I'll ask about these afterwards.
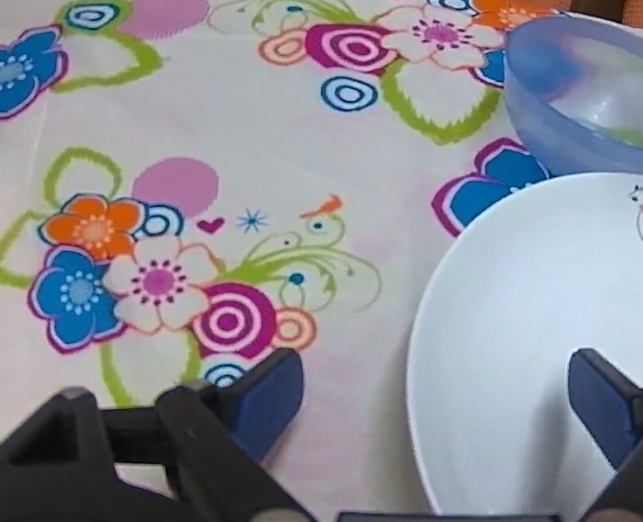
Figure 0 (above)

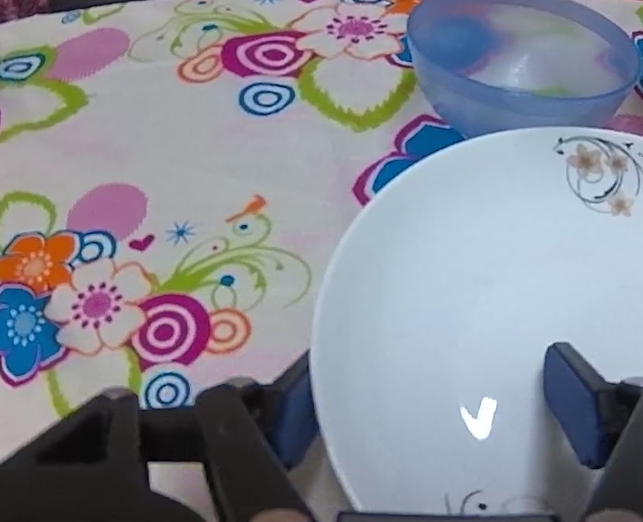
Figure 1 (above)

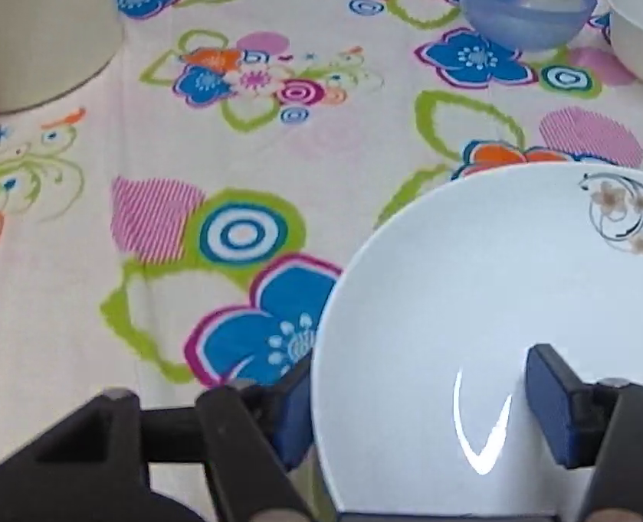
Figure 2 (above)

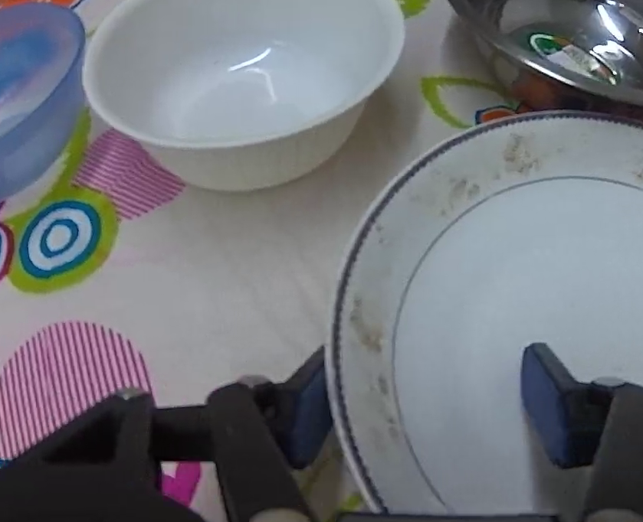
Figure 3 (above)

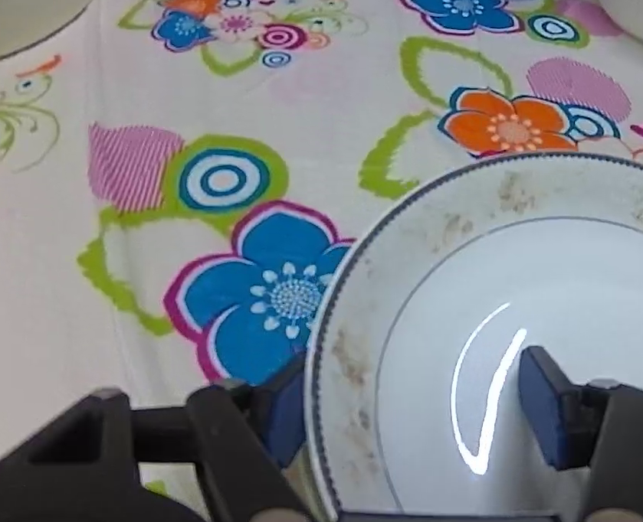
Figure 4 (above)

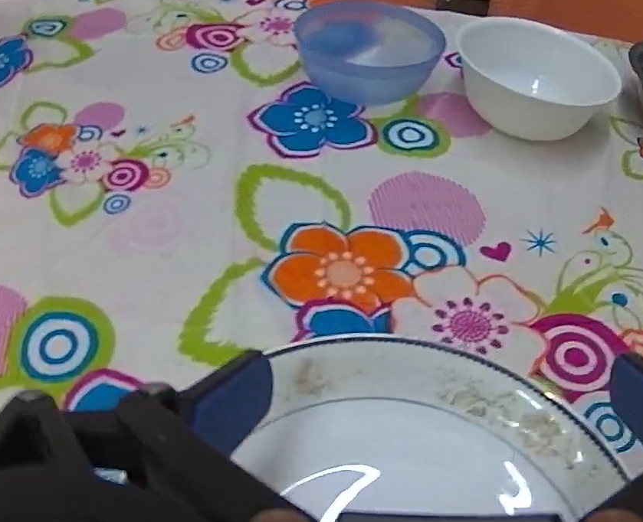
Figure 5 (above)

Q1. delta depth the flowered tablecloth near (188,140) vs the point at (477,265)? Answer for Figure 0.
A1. 7.1 centimeters

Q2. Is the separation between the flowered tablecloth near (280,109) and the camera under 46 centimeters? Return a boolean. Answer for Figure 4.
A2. true

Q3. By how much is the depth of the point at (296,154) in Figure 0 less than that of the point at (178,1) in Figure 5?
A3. 22.1 centimeters

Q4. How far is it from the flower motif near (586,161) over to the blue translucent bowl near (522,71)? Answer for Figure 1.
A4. 8.3 centimeters

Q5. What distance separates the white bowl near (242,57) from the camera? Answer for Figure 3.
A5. 23.1 centimeters

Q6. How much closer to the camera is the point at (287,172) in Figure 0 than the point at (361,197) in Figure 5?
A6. 8.2 centimeters

